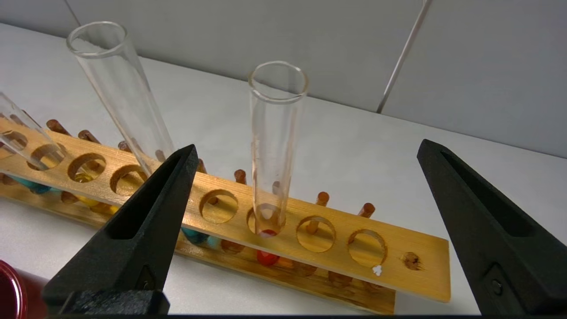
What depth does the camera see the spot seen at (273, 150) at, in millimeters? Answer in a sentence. Seen from the camera, the spot seen at (273, 150) lies at a depth of 104 mm.
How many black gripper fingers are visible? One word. Two
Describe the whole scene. A long wooden rack with round holes and short pegs runs diagonally across a white surface, holding clear tubes, some of them leaning. Two black gripper fingers frame the view, and part of a dark red object shows at the lower left. A plain grey panel fills the background.
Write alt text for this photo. A robot gripper's view of clear tubes standing in a wooden rack on a white surface.
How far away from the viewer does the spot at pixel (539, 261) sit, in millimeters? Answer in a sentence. Along the camera's viewing axis, the spot at pixel (539, 261) is 68 mm out.
